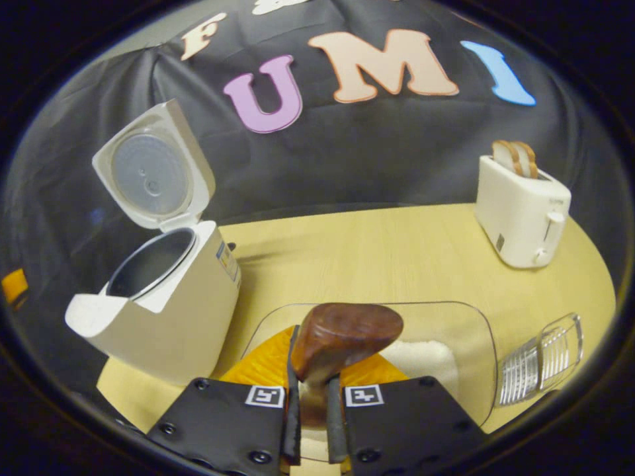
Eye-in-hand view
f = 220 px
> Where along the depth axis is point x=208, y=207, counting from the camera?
73.5 centimeters
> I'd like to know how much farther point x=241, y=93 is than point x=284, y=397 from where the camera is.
41.3 centimeters
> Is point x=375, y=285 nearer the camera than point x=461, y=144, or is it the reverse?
point x=375, y=285
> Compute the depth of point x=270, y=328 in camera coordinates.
29.5 centimeters
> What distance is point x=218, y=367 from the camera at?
23.5 centimeters
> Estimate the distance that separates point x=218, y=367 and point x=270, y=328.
11.3 centimeters
